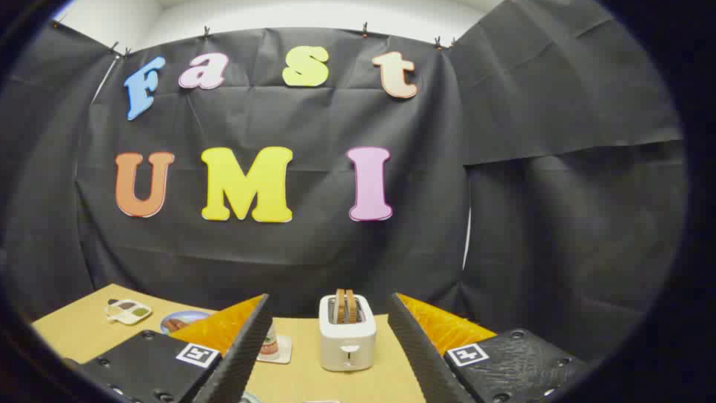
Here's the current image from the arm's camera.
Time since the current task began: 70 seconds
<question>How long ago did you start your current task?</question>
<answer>70 seconds ago.</answer>
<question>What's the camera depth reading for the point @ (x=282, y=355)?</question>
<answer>Approx. 458 mm.</answer>
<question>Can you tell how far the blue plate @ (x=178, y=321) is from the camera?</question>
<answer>Approx. 460 mm.</answer>
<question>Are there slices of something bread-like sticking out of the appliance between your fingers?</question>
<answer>Yes, brown bread-like slices are sticking out of the top.</answer>
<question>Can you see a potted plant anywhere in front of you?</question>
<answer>No, there's no potted plant.</answer>
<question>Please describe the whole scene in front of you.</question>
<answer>My two gripper fingers, with orange inner surfaces, point toward a light wooden table holding a white toaster and a few other items, including a blue plate. Behind it hangs a black cloth backdrop with large colourful letters spelling 'Fast UMI'.</answer>
